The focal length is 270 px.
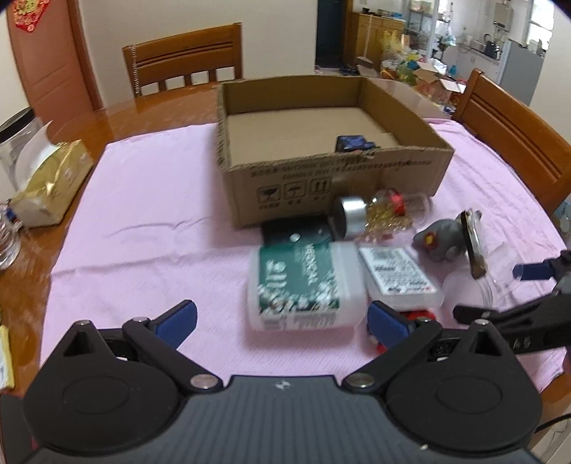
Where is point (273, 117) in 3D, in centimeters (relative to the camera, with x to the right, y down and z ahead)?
(-1.5, -19.4, 38.9)

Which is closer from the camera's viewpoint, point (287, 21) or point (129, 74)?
point (129, 74)

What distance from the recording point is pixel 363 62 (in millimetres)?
2978

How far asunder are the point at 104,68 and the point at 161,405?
237.3cm

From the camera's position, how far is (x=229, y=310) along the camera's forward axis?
0.211m

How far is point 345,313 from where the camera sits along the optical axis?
175mm

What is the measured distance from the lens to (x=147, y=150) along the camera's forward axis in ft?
1.180

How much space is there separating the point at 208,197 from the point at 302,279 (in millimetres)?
164

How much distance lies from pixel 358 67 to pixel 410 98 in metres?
3.282

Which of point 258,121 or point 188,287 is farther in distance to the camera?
point 258,121

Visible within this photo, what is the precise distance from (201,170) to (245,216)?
0.123m

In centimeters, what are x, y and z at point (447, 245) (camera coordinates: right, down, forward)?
(15.1, 0.5, 21.0)

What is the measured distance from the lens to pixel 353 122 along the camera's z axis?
38.3cm

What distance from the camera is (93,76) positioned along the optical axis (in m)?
1.376

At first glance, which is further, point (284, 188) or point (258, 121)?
point (258, 121)

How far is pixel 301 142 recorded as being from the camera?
1.112 feet

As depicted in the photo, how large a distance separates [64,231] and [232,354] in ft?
0.908

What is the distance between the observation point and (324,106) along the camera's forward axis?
419mm

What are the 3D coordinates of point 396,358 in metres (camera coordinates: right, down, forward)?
(0.034, 0.035, 0.068)

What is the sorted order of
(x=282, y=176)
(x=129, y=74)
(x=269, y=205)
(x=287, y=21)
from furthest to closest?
(x=287, y=21), (x=129, y=74), (x=269, y=205), (x=282, y=176)

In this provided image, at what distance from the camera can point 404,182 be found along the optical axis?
0.845ft

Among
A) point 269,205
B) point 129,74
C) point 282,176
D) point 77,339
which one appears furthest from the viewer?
point 129,74

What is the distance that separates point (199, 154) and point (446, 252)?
327 millimetres
